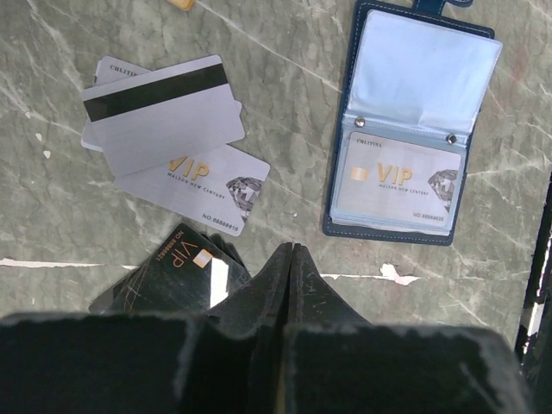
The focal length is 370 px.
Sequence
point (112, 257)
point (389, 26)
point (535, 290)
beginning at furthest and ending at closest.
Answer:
point (535, 290), point (112, 257), point (389, 26)

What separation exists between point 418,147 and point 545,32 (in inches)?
5.33

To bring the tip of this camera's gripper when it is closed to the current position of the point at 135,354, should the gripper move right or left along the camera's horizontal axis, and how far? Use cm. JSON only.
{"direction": "left", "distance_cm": 2.0}

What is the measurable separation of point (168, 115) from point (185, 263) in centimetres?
9.6

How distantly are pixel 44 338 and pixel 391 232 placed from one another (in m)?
0.255

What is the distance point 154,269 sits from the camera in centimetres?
25.3

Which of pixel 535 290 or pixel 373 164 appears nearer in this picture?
pixel 373 164

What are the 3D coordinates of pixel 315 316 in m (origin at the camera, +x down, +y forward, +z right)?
(0.023, 0.079, 0.009)

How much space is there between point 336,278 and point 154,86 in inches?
6.99

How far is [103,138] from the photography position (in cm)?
23.7

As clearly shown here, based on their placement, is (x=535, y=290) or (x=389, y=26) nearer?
(x=389, y=26)

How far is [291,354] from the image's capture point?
1.28 inches

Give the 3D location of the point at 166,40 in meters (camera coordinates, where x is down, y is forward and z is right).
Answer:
(-0.101, 0.234, -0.066)

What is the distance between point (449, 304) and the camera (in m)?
0.288

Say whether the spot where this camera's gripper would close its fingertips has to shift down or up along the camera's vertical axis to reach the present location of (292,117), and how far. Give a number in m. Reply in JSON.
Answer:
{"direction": "up", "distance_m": 0.078}

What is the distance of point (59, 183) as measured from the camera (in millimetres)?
241

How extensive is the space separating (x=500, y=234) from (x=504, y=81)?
11.8 cm

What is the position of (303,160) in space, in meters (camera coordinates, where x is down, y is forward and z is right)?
(-0.032, 0.255, 0.019)

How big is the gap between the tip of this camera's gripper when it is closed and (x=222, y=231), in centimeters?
11.5

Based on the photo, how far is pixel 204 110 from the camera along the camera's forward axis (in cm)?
24.1

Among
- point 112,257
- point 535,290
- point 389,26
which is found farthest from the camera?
point 535,290

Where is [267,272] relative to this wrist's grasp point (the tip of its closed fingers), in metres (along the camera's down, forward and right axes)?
(0.001, -0.039, -0.010)

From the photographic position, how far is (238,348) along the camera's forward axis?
42 mm

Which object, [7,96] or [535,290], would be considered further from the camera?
[535,290]

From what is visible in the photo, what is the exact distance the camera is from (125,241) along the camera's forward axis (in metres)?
0.251

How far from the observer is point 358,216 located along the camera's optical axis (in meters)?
0.256

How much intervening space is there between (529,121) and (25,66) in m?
0.343
